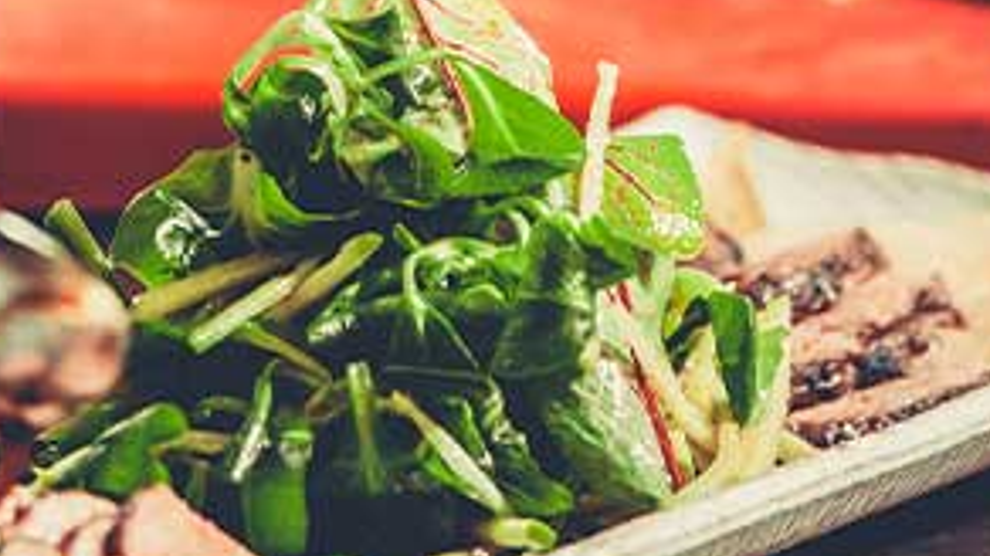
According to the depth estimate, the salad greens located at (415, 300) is 76 cm from the camera.
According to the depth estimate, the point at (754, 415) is 78 cm from the camera.
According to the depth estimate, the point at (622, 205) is 79 cm from the camera.
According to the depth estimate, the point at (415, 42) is 80 cm from the camera.
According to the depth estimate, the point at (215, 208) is 80 cm from the camera.
